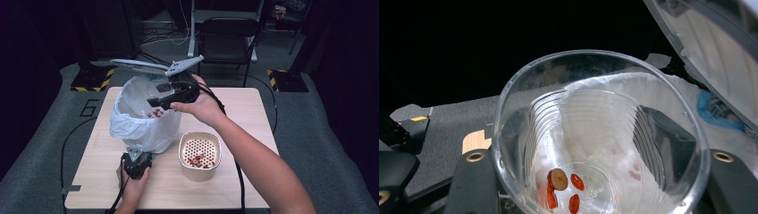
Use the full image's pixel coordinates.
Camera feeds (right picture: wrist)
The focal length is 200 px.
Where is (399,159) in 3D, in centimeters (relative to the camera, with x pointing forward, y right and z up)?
(39.0, -34.2, -10.6)

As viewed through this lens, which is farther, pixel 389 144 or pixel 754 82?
pixel 389 144

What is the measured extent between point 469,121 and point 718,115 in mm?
1391

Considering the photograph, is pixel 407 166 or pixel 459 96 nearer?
pixel 407 166

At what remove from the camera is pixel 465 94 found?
1173 millimetres

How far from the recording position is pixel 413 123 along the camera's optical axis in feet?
4.256

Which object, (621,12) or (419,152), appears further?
(419,152)

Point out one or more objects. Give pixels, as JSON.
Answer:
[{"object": "clear plastic cup", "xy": [598, 134]}]

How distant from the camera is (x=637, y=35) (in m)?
1.209

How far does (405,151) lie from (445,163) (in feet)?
0.916

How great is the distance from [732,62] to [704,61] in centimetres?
4.5

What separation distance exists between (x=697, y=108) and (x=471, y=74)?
1.111 meters

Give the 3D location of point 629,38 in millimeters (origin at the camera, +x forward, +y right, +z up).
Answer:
(1216, 386, 428)

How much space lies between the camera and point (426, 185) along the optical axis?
3.372 feet

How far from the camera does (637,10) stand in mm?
1054

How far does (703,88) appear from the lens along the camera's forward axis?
0.817 ft

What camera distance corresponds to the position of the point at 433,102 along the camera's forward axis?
3.763ft

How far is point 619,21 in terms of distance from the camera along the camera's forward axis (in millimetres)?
1082
